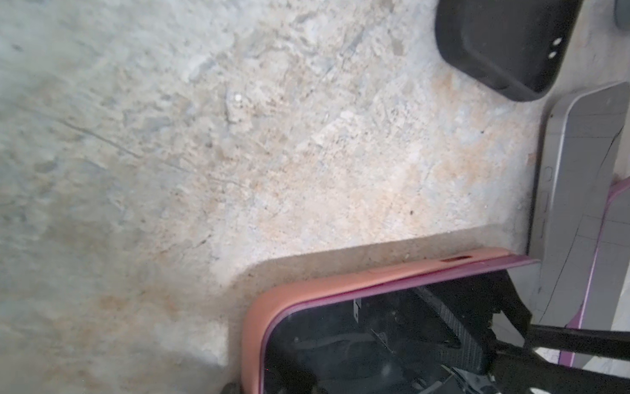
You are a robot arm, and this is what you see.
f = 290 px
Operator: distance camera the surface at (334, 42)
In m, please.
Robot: 0.095m
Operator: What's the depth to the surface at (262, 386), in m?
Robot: 0.077m
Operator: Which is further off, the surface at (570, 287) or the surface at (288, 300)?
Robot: the surface at (570, 287)
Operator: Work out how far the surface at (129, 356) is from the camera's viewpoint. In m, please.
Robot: 0.067m
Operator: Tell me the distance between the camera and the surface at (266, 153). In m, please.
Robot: 0.085m
